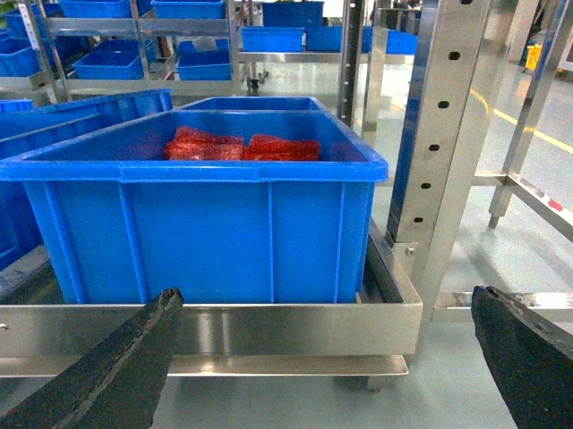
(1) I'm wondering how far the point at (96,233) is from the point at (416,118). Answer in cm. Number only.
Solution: 35.3
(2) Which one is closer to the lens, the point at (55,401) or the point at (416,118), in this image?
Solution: point at (55,401)
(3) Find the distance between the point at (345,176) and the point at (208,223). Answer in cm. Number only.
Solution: 13.2
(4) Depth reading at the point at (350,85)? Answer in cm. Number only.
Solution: 100.4
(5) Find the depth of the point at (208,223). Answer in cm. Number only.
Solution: 33.4
